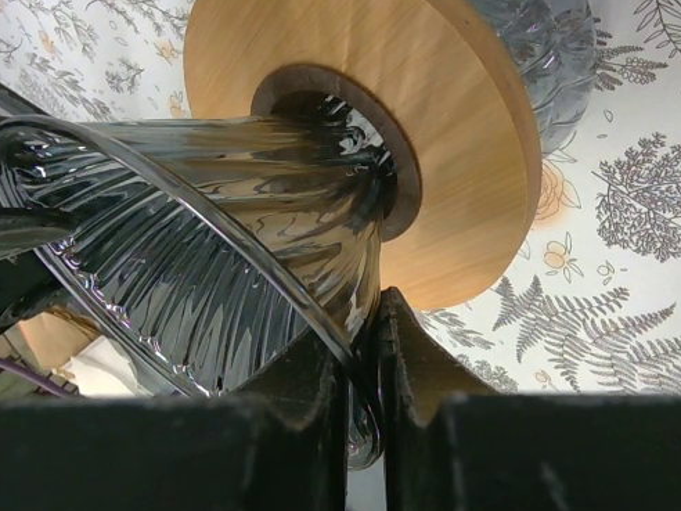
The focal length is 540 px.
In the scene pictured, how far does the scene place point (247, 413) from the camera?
35mm

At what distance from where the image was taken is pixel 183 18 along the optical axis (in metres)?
0.321

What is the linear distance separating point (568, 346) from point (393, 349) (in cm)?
24.6

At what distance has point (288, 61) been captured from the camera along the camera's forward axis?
14.7 cm

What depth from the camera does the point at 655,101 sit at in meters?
0.198

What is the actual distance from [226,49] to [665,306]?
0.229m

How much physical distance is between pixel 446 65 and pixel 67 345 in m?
0.868

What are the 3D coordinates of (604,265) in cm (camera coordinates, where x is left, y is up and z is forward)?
(-12.9, -0.5, 25.8)

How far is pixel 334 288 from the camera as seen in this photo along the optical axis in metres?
0.119

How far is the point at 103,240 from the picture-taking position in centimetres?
15.6

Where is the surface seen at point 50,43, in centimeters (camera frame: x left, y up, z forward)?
(22.5, 16.5, 42.6)

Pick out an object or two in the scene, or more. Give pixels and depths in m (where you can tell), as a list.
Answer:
- dripper [197,245]: 0.162 m
- wooden ring [389,50]

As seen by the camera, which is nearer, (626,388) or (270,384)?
(270,384)

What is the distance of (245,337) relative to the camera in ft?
0.541

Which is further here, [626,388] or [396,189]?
[626,388]

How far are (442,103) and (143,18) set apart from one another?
0.940 feet

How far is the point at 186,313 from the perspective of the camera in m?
0.166

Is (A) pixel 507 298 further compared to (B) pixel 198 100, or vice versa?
(A) pixel 507 298
